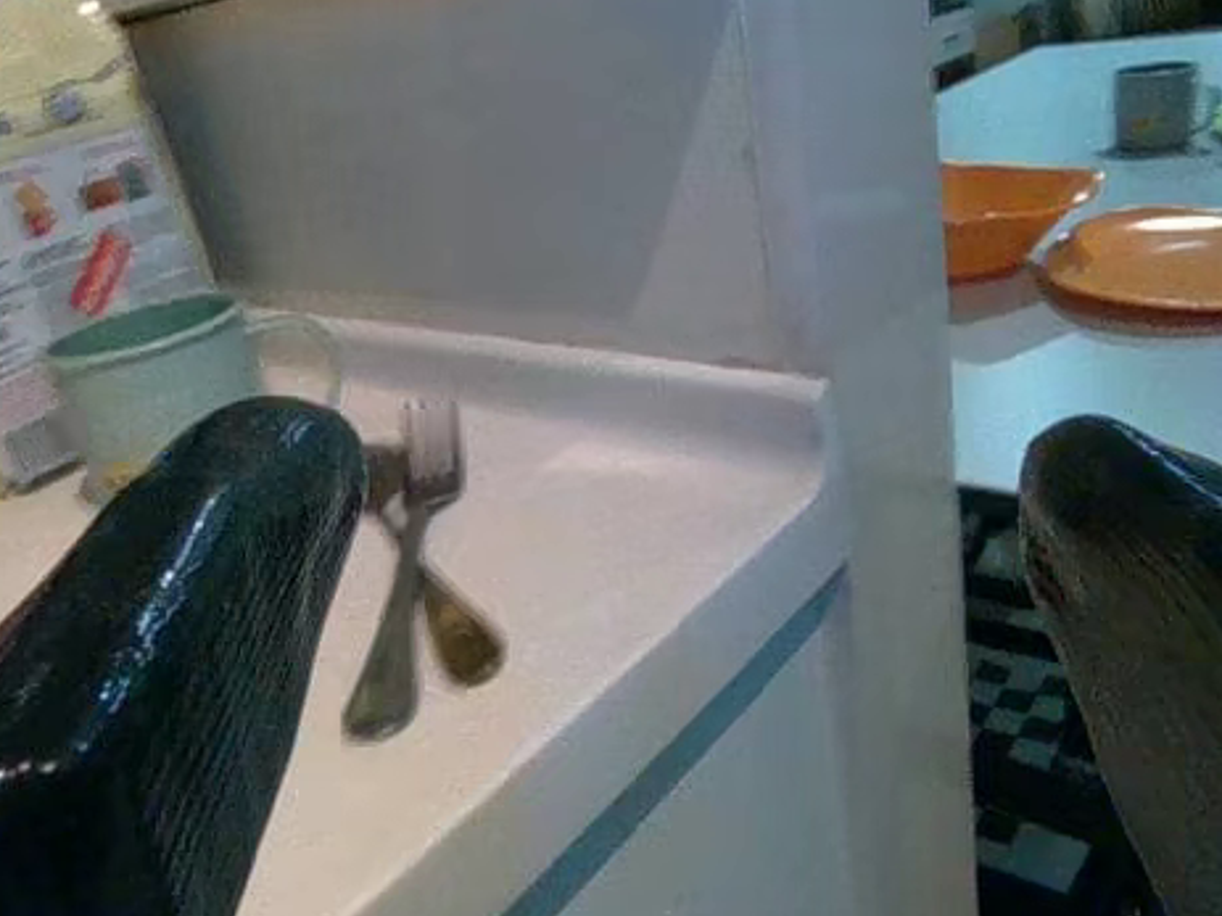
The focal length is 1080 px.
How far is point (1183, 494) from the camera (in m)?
0.080
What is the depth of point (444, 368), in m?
0.494
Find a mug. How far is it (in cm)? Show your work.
Pixel: (1159, 114)
Edges: (1167, 64), (1167, 149)
Size in the image = 149 − 64 = 85 px
Actual size ≈ 7.9 cm
Depth = focal length × actual size ÷ size in the image = 1080 × 7.9 ÷ 85 = 100.4 cm
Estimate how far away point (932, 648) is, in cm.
46.4
